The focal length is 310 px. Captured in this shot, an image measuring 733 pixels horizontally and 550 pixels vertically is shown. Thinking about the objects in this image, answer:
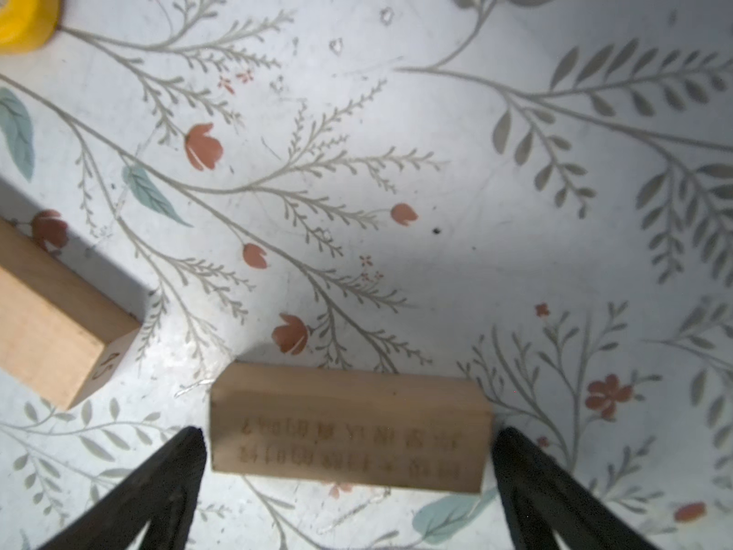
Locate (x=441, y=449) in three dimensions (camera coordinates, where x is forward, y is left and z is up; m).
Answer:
(0.084, -0.020, -0.044)

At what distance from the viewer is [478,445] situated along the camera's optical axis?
0.084m

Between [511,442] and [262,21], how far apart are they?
5.04 inches

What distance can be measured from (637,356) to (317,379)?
94 millimetres

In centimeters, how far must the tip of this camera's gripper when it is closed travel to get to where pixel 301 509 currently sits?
3.1

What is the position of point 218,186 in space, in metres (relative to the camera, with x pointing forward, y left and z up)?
(0.085, 0.042, 0.024)

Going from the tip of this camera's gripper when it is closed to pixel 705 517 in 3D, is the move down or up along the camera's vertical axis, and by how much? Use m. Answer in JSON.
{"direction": "down", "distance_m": 0.023}

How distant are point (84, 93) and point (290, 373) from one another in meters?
0.093

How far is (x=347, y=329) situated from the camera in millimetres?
93

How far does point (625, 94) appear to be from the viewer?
0.082m

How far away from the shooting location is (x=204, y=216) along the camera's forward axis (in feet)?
0.283

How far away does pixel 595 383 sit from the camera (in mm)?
97

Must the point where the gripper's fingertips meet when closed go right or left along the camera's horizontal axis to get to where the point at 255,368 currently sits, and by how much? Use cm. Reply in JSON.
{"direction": "left", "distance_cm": 2.7}

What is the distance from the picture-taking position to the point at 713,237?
8.9 centimetres

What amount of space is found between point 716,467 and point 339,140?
0.480 feet

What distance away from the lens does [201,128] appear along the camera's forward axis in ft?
0.269

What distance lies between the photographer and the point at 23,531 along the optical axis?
10.6 centimetres

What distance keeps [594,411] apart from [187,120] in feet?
0.470

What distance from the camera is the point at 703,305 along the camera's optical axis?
92 millimetres

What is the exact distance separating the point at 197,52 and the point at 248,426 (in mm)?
95

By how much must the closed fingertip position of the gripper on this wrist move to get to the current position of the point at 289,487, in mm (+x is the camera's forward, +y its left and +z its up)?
(7, 20, -18)

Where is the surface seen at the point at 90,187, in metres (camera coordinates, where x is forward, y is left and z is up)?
(0.085, 0.080, 0.024)
